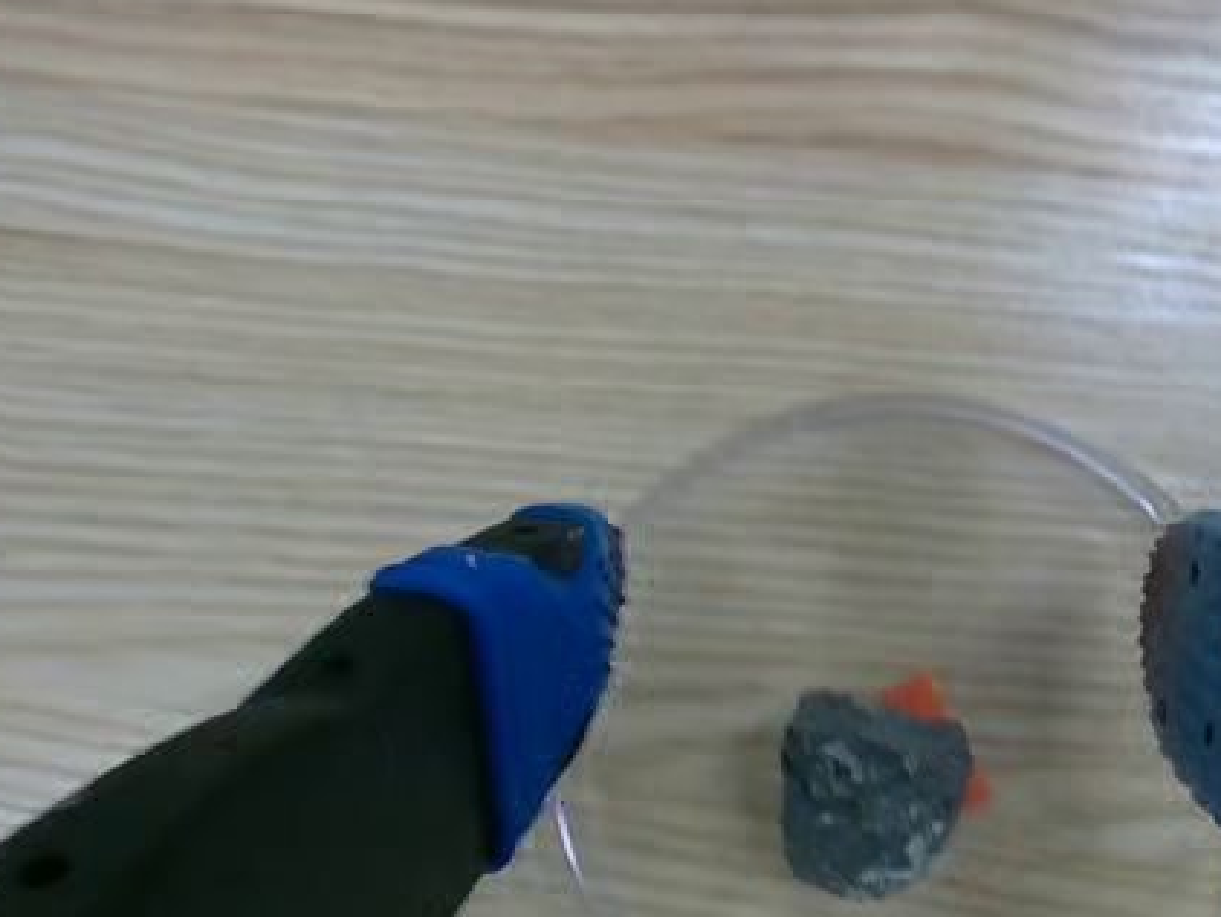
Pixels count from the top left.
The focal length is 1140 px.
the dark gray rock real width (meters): 0.021
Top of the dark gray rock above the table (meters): 0.025
